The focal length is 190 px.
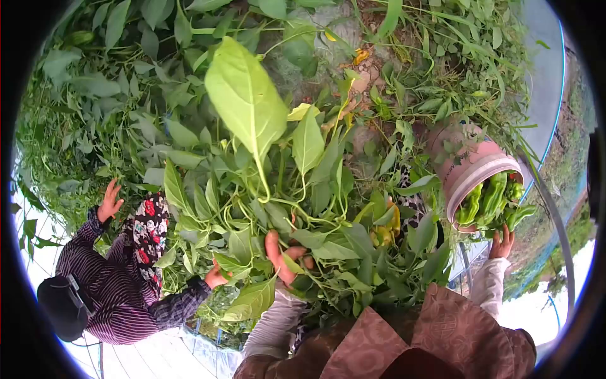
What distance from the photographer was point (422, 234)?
10.20 inches

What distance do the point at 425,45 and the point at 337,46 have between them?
26.0cm

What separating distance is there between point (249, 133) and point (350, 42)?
1.676 ft

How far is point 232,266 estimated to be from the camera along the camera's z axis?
0.271 meters

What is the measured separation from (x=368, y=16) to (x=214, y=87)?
55.9cm

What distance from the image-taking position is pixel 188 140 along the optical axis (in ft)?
0.835

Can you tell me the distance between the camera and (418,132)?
0.681 metres

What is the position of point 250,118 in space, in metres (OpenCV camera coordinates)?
(-0.048, -0.050, 0.153)

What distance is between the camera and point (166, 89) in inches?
11.86

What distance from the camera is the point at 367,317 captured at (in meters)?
0.117

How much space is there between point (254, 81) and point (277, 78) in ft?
1.447

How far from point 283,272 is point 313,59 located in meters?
0.534

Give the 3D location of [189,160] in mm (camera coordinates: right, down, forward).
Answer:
(-200, -29, 285)

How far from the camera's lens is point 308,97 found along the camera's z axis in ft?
2.011

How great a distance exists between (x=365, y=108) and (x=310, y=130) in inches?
17.29

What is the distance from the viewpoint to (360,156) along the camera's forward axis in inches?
30.69

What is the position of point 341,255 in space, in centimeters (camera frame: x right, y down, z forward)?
(4.5, 10.4, 24.1)

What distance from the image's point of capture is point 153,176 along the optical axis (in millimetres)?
301
